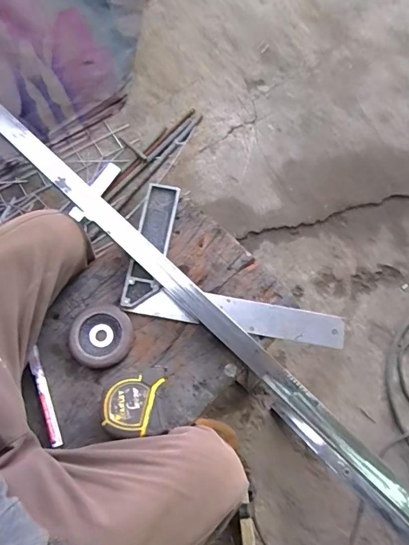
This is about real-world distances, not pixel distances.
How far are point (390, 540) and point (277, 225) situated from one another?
741 mm

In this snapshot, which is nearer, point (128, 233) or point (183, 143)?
point (128, 233)

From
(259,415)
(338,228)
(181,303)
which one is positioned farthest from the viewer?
(338,228)

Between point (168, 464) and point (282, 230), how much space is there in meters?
0.735

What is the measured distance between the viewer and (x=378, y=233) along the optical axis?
1.026m

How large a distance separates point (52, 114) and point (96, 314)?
737 millimetres

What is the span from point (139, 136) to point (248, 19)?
1.710ft

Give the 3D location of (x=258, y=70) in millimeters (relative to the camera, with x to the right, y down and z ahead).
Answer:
(159, -586, 1178)

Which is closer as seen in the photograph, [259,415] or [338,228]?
[259,415]

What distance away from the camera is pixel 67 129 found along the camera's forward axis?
3.518 feet

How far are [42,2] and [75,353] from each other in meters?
0.795

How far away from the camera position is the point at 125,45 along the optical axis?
1052 millimetres

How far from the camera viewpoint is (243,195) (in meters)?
1.044

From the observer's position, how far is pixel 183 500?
37.2cm

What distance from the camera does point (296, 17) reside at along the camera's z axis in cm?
126.5

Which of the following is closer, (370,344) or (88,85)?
(370,344)

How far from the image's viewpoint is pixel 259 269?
55.2cm

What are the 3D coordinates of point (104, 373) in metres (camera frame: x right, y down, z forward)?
(-0.128, 0.129, 0.503)

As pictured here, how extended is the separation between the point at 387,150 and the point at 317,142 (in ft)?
0.640

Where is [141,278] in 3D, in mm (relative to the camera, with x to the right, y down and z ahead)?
(-84, 8, 534)

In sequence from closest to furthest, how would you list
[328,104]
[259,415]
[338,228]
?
[259,415] < [338,228] < [328,104]

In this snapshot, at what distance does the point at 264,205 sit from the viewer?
3.372ft

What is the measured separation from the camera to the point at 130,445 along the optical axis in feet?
1.388
